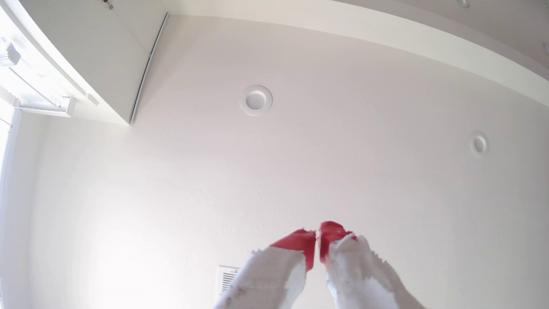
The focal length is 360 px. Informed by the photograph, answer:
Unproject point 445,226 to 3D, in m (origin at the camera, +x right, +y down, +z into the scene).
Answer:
(0.226, 0.093, 0.454)

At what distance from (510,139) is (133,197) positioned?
0.598 meters

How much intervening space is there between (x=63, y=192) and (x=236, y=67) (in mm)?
313

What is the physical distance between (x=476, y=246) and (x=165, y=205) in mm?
452

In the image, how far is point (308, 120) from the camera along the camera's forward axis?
461 mm

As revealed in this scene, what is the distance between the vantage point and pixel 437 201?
1.508 ft

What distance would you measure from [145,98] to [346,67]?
0.286 m

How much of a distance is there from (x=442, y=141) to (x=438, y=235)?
0.454 ft

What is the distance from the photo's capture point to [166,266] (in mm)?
409

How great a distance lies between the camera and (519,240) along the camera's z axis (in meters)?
0.464

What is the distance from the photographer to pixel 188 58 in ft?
1.515

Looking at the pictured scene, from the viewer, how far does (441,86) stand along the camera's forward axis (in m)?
0.495

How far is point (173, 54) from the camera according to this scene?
18.15 inches

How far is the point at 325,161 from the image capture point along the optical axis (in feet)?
1.488

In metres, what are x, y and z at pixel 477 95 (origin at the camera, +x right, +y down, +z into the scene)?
(0.317, -0.111, 0.502)

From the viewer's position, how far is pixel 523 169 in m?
0.488

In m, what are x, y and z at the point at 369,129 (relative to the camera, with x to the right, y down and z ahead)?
(0.109, -0.044, 0.467)

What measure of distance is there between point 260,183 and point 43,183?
339 millimetres
